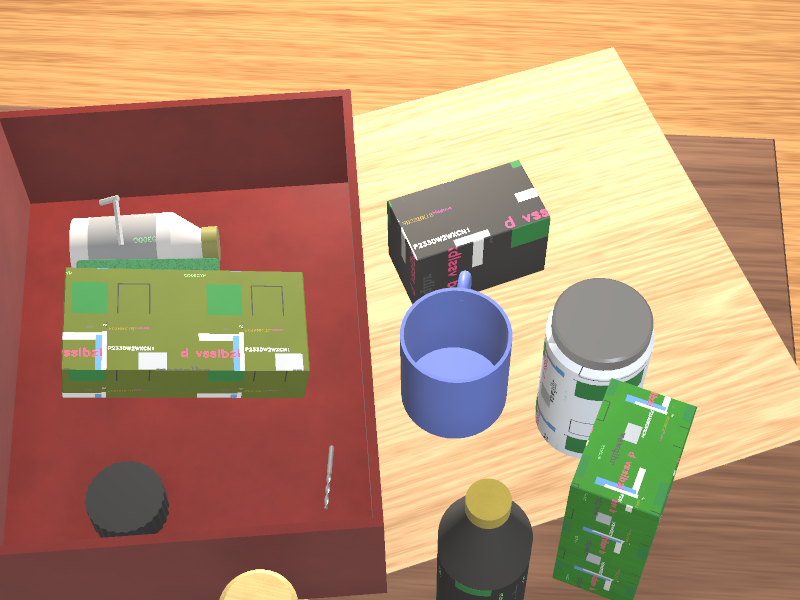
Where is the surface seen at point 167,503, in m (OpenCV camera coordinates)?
(-0.181, 0.159, 1.129)

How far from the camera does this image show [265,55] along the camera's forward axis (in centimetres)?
233.9

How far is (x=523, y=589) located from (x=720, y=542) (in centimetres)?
18.5

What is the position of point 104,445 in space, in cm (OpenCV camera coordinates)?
(-23.8, 11.7, 116.6)

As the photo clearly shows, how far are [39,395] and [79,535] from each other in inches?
5.27

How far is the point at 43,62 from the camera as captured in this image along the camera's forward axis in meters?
2.336

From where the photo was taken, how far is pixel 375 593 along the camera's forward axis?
1.096 meters

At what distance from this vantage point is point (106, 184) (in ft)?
4.220

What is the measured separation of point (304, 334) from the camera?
108.9cm

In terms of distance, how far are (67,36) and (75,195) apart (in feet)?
3.775

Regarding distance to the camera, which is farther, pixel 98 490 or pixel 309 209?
pixel 309 209

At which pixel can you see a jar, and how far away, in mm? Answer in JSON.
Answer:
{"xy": [589, 356], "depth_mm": 1034}

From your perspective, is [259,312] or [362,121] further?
[362,121]

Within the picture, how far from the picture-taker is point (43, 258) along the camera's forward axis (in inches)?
49.91

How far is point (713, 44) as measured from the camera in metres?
2.341

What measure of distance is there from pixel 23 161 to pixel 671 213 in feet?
1.869

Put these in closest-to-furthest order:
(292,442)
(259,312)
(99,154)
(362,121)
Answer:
1. (259,312)
2. (292,442)
3. (99,154)
4. (362,121)

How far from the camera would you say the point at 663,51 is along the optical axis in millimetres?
2334
